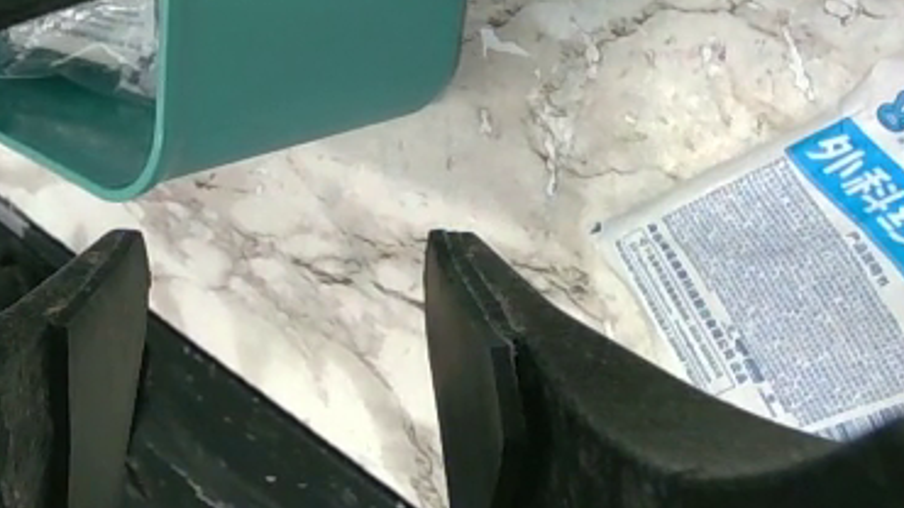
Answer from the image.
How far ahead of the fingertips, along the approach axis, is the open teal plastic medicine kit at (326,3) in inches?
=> 3.7 in.
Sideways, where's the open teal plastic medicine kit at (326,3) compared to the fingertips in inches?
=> Right by 0.3 in.
